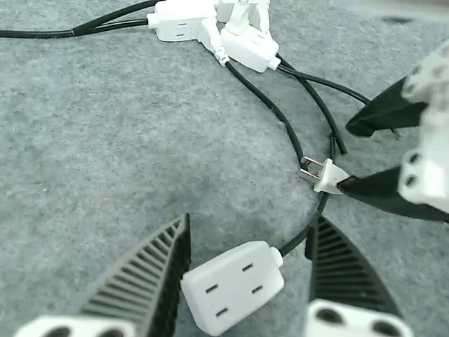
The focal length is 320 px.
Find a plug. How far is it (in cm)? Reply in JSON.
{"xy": [325, 175], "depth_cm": 18.2}
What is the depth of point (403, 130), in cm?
21.7
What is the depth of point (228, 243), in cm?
16.3
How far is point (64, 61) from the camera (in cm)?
17.0
